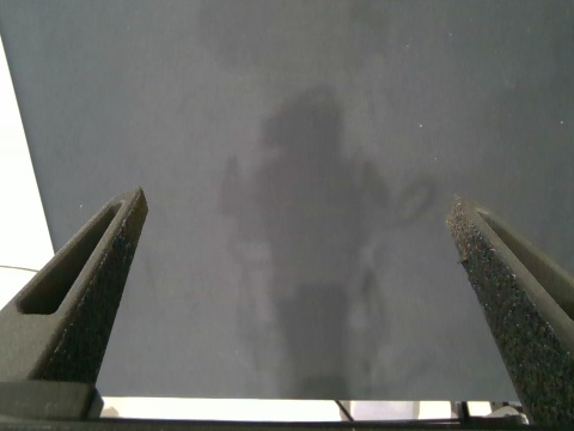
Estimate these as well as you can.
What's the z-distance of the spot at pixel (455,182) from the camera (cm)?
31.0 centimetres
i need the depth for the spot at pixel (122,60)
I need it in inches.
11.5 inches
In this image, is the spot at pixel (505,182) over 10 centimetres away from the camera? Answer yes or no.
yes
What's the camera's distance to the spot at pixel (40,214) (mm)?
333 millimetres
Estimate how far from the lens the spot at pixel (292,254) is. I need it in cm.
33.3 centimetres
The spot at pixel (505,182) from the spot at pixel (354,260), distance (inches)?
5.1 inches
